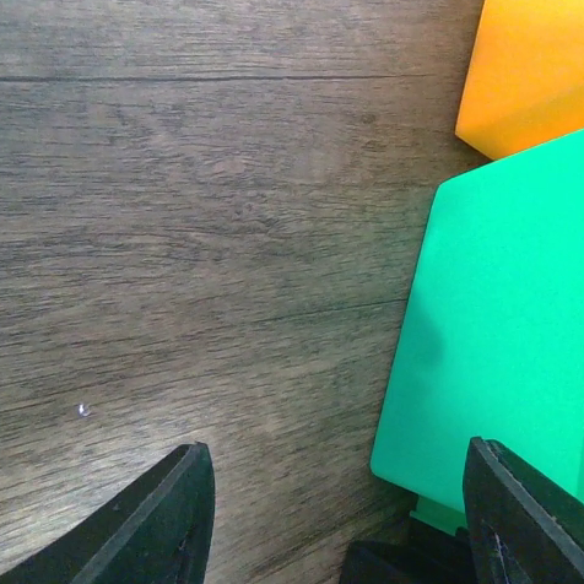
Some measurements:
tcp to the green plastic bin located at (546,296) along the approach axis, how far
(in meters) Estimated 0.026 meters.
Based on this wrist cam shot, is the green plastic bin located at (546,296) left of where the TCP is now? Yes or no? no
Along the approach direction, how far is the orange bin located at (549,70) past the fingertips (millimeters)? Still 79 millimeters.
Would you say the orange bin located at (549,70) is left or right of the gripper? For the orange bin located at (549,70), it's right.
